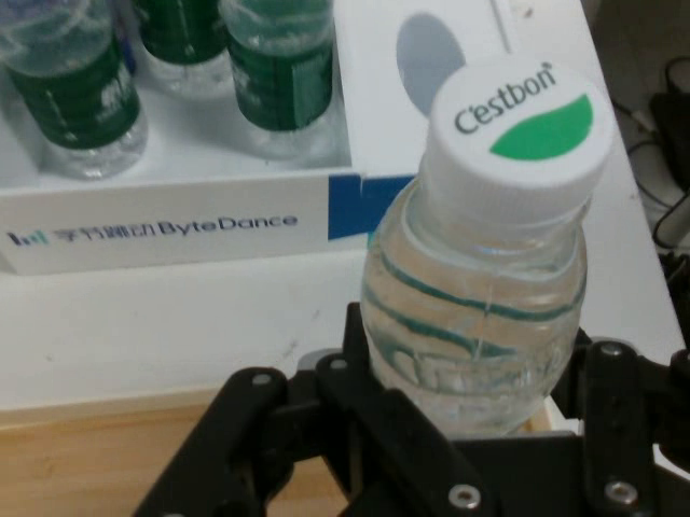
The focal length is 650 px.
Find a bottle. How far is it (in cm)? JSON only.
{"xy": [60, 54], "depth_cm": 32.4}
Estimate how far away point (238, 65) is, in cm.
36.2
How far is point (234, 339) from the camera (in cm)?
36.4
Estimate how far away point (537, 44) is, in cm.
49.9
